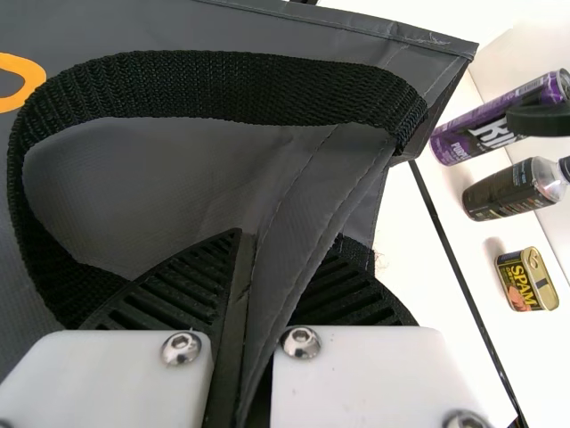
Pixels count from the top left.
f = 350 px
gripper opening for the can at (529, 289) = 3 in
